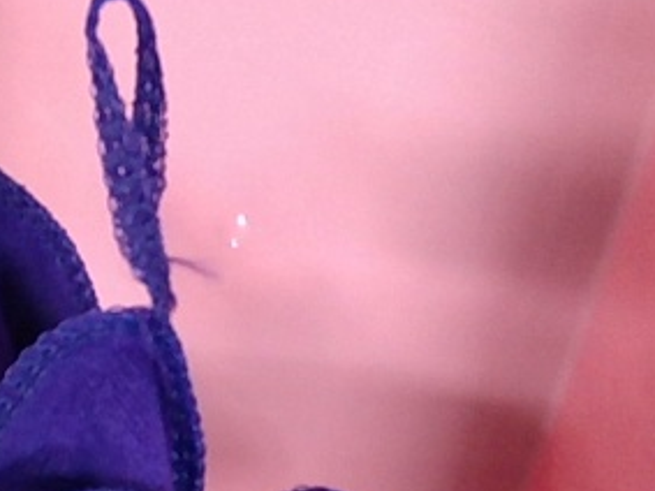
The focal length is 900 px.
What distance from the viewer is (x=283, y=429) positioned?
291 millimetres

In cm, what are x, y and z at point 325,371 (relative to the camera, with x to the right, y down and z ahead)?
(-0.1, 4.0, 28.6)

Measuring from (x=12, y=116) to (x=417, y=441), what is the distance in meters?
0.16

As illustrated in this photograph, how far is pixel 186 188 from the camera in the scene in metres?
0.26

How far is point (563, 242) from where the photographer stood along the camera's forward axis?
28.2 centimetres

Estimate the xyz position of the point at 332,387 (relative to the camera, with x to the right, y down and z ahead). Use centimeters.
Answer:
(0.1, 4.6, 28.8)

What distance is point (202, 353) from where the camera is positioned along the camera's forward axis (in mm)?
278

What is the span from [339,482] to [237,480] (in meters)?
0.03

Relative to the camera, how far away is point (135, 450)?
0.15 metres

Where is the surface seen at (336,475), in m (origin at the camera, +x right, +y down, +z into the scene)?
(0.003, 0.077, 0.300)

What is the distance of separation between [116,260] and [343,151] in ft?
0.24

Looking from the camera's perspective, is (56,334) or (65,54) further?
(65,54)

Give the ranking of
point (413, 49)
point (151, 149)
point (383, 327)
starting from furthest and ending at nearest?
point (383, 327), point (413, 49), point (151, 149)

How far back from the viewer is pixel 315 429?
0.29m

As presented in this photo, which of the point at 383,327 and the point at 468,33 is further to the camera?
the point at 383,327

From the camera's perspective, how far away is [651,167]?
10.75 inches

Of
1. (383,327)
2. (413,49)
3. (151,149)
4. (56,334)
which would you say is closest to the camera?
(56,334)

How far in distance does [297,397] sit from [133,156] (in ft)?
0.35

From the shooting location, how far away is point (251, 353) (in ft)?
0.92

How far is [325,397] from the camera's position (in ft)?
0.95

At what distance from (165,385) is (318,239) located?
0.409 feet

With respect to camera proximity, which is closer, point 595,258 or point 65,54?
point 65,54

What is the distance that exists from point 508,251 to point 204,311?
9.2 cm
